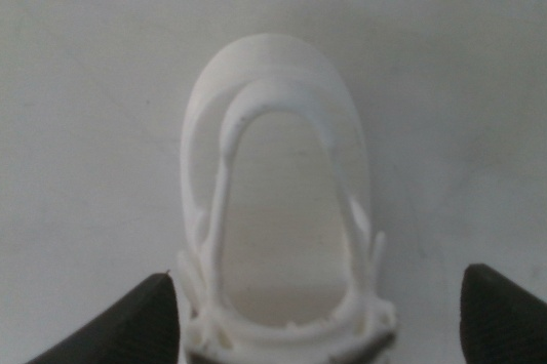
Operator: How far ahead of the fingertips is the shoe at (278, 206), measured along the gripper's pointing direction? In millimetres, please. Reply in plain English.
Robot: The approach-axis offset between the TCP and the shoe at (278, 206) is 17 millimetres.
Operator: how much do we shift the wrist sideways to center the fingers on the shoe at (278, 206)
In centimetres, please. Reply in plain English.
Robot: For the fingers to line up with the shoe at (278, 206), the hand should shift 1.2 centimetres left.
